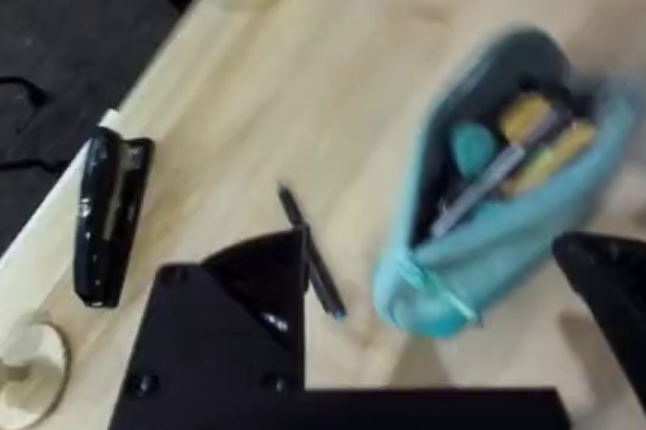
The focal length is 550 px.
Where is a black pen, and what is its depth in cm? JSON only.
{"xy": [323, 285], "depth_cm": 45.2}
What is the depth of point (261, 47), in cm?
58.1
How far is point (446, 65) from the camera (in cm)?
48.2
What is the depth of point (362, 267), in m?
0.453
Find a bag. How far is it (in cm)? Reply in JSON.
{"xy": [441, 278], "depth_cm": 38.2}
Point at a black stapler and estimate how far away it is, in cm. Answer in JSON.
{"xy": [119, 157], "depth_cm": 57.4}
